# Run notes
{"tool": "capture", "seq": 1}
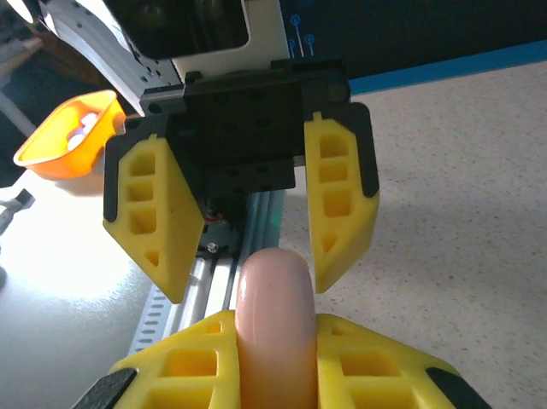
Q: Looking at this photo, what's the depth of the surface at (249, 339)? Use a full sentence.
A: The distance from the camera to the surface at (249, 339) comes out to 7.3 centimeters.
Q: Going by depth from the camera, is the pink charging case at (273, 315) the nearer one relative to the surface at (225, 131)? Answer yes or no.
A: Yes.
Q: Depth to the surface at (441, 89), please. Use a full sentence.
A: The picture puts the surface at (441, 89) at a depth of 55.9 centimeters.
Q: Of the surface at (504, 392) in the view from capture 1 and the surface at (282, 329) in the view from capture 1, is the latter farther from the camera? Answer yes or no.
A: No.
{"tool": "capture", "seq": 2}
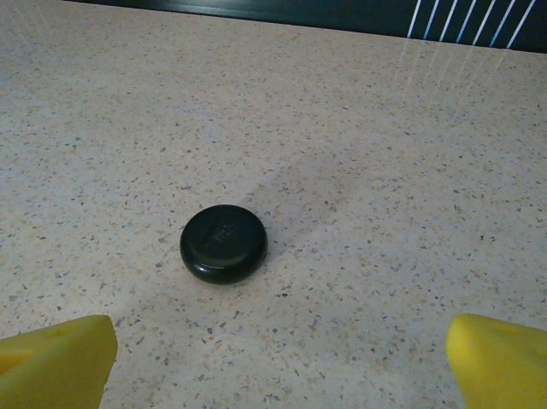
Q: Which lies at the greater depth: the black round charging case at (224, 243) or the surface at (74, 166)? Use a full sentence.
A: Of the black round charging case at (224, 243) and the surface at (74, 166), the one sitting further away is the surface at (74, 166).
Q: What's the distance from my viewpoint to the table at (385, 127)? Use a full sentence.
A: The camera is separated from the table at (385, 127) by 27.9 centimeters.
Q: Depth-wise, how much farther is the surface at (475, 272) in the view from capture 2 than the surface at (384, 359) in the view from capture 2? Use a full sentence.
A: Behind the surface at (384, 359) in the view from capture 2, at a greater camera distance, sits the surface at (475, 272) in the view from capture 2, by 3.1 centimeters.
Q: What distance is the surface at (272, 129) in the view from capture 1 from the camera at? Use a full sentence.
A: The camera depth at the surface at (272, 129) in the view from capture 1 is 15.9 centimeters.
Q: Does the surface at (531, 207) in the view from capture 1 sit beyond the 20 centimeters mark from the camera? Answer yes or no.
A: Yes.
